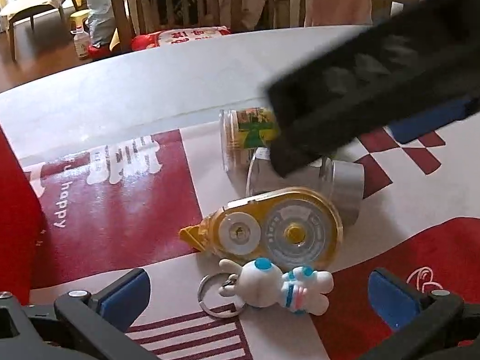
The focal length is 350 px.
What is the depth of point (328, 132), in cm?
8.2
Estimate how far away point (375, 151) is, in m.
0.255
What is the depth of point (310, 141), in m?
0.086
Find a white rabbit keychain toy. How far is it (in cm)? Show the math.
Location: (259, 282)
Endpoints: (264, 257), (266, 306)
Span in pixels = √((266 − 264)² + (306 − 257)²) = 49 px
True span ≈ 2.5 cm
Distance from the camera = focal length × true span ÷ span in pixels = 350 × 2.5 ÷ 49 = 17.9 cm
